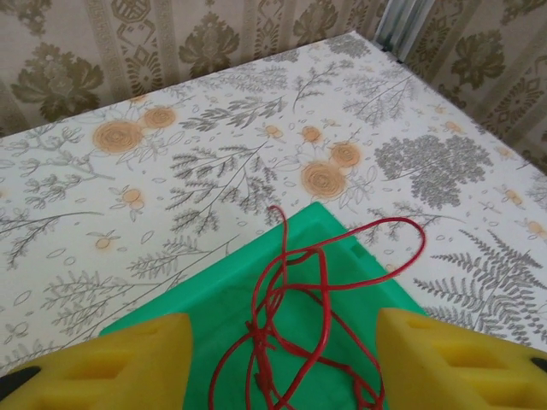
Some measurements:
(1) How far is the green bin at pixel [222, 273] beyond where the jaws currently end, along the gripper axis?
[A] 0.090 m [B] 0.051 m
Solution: B
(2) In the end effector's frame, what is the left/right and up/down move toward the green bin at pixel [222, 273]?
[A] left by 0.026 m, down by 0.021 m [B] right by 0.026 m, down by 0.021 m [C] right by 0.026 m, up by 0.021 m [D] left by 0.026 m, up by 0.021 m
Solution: A
